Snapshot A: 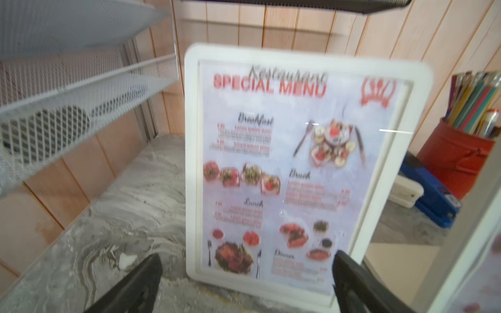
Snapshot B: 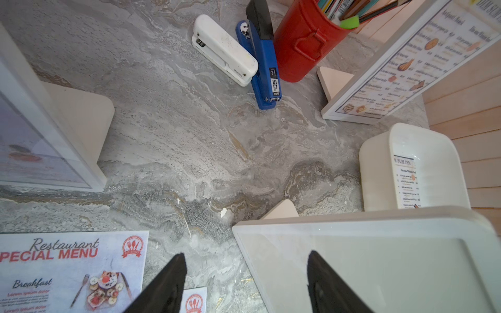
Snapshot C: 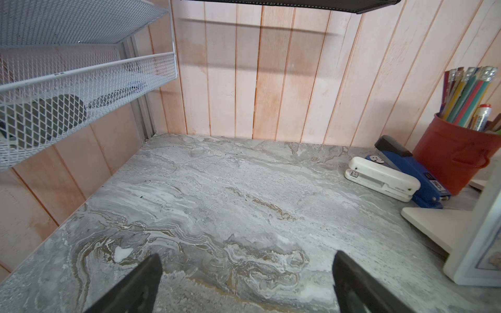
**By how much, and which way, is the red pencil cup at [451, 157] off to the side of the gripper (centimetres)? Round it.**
34 to the right

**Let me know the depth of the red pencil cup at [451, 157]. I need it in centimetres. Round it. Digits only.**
29

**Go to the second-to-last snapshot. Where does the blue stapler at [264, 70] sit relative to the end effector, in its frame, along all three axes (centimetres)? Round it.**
3 to the right; 8 up; 23 forward

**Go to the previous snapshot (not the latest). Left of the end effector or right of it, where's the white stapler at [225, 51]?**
left

